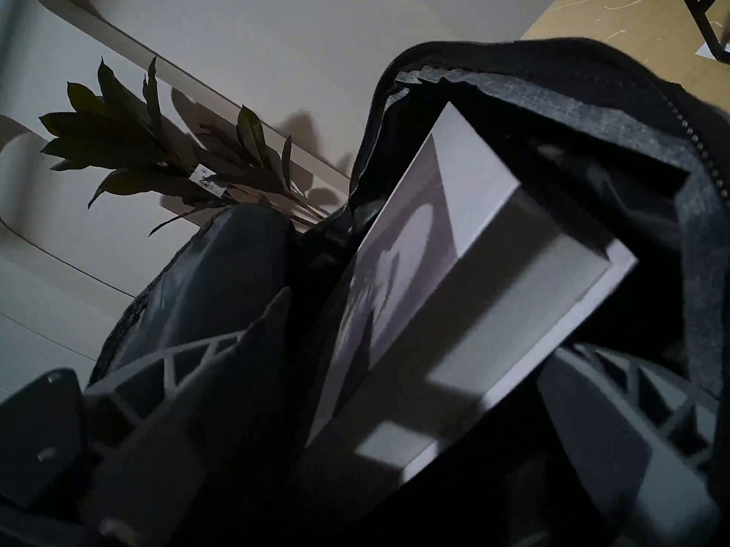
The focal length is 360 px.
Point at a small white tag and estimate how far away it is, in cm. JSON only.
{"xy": [202, 174], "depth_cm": 125.9}
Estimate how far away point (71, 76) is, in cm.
112.6
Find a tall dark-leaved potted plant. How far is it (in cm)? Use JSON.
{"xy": [119, 133], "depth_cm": 105.8}
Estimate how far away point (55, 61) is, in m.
1.082
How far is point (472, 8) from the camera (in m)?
1.235
